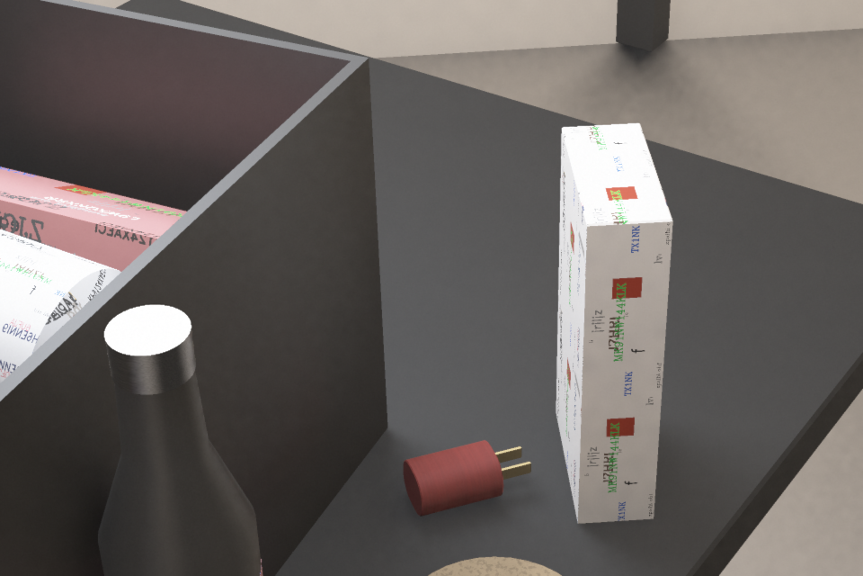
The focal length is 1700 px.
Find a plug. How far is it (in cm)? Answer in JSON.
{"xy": [458, 476], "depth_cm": 84.1}
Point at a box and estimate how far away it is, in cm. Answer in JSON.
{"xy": [611, 319], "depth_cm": 77.3}
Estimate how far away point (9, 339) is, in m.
0.654
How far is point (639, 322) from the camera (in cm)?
77.5
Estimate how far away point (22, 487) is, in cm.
60.3
